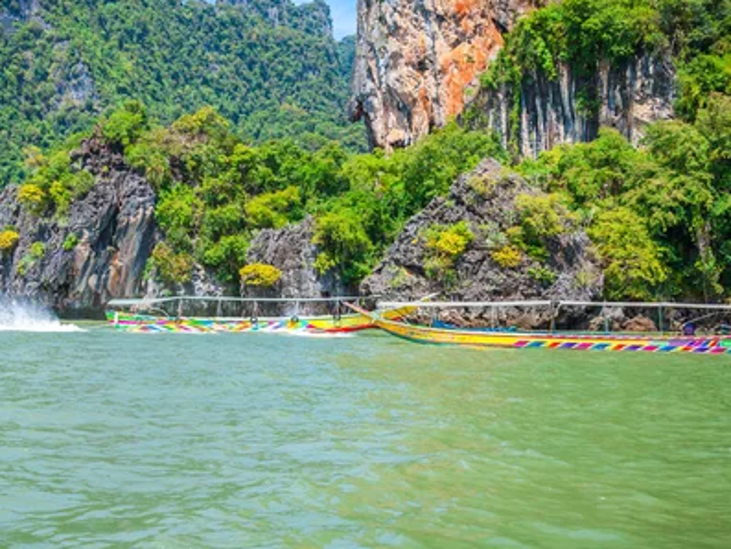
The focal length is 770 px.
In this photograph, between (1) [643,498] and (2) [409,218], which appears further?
(2) [409,218]

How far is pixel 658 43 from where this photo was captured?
4339 cm

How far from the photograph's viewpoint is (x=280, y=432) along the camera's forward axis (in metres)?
10.6

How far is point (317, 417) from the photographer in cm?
1191

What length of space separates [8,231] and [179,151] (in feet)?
53.2

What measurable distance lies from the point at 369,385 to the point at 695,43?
1394 inches

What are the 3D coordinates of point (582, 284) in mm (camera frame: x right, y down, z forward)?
(10146, 478, 37341)

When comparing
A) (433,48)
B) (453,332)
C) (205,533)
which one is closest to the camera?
(205,533)

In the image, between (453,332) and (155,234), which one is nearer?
(453,332)

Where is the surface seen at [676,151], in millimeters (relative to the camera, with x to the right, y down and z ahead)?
(14144, -5594, 36683)

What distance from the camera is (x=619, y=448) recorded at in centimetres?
976

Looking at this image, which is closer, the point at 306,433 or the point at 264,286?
the point at 306,433

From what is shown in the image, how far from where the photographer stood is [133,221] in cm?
5392

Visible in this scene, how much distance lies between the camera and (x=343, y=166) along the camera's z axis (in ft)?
181

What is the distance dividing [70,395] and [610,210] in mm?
30774

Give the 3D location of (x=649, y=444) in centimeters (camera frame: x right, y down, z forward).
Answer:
(355, 215, 1007)

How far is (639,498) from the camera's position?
24.3 ft

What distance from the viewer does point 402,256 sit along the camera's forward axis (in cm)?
4181

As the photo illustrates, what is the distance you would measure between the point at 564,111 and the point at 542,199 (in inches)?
466

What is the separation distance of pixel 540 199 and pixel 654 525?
1324 inches

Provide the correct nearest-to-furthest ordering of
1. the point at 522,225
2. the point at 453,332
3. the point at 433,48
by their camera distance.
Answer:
the point at 453,332 → the point at 522,225 → the point at 433,48

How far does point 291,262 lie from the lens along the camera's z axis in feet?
157

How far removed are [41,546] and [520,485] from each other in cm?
447
